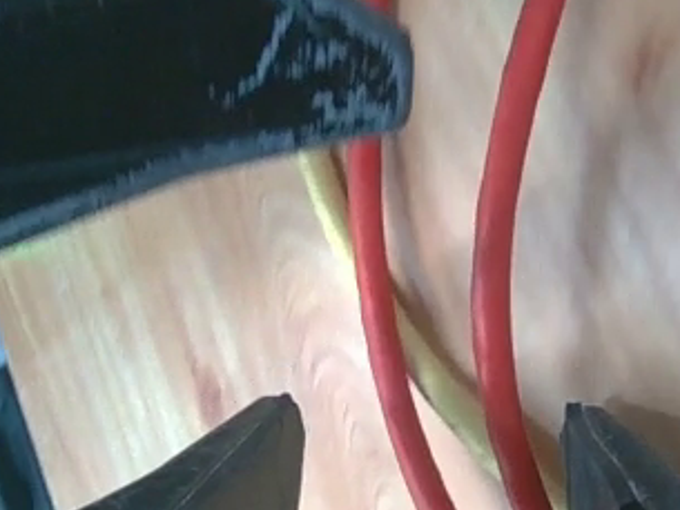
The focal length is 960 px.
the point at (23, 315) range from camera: 31.3 centimetres.
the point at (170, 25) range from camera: 10.2 centimetres.
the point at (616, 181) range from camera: 13.5 centimetres.
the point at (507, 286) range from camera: 14.6 centimetres.
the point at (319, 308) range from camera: 19.4 centimetres.
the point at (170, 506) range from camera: 10.0 centimetres.
